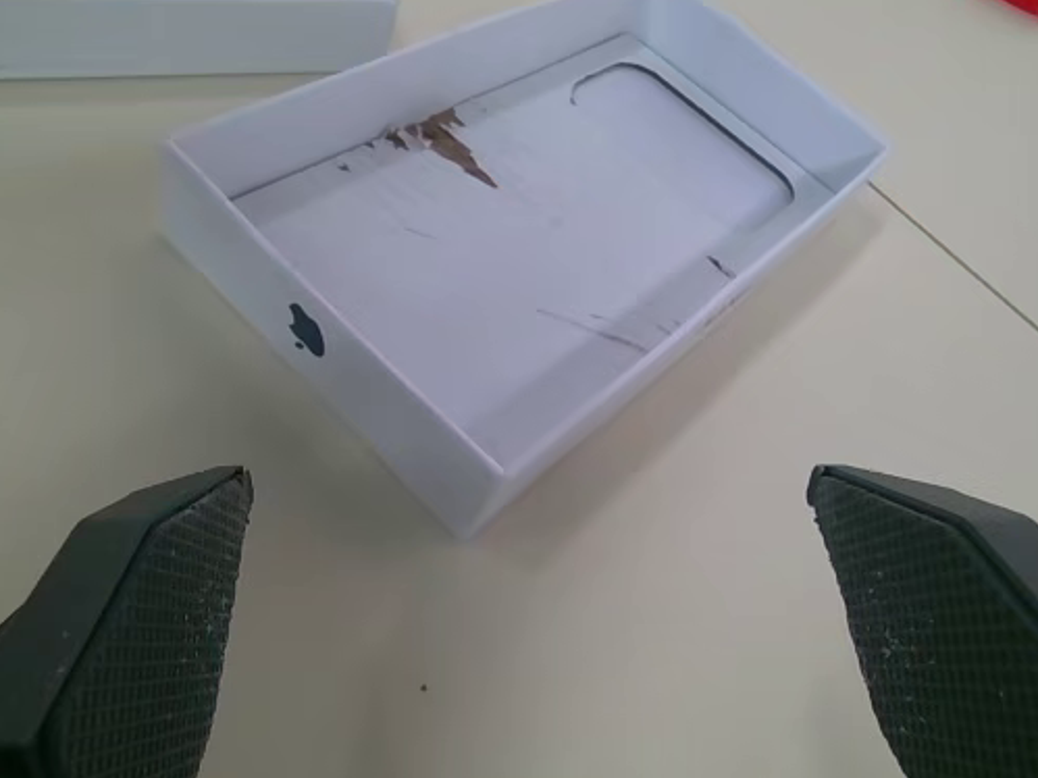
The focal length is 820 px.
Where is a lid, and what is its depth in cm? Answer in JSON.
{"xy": [512, 250], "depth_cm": 21.0}
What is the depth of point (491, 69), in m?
0.235
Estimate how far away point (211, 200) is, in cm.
15.8
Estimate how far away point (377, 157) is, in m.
0.211
